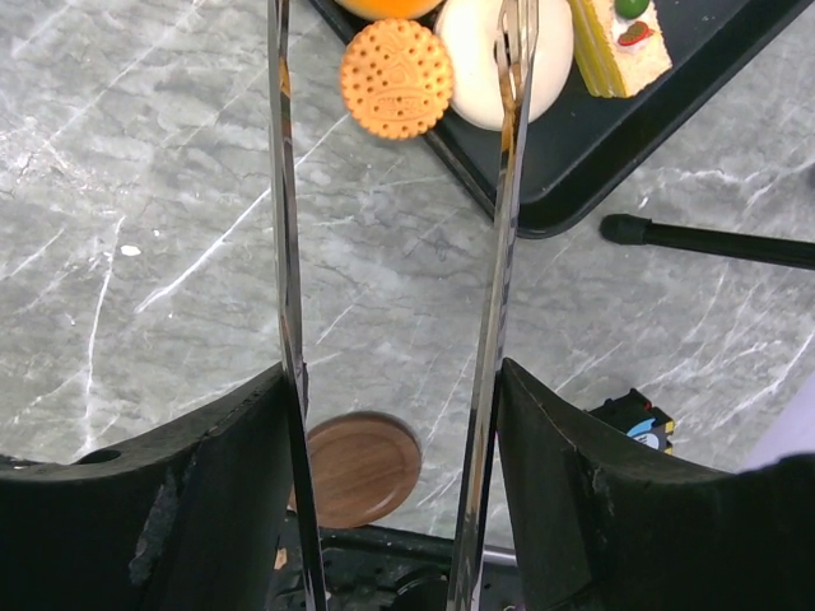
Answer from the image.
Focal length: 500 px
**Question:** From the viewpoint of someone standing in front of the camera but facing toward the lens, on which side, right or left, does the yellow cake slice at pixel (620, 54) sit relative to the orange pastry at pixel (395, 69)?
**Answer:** left

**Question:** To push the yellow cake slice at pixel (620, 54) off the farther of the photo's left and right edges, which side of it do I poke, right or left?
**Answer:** right

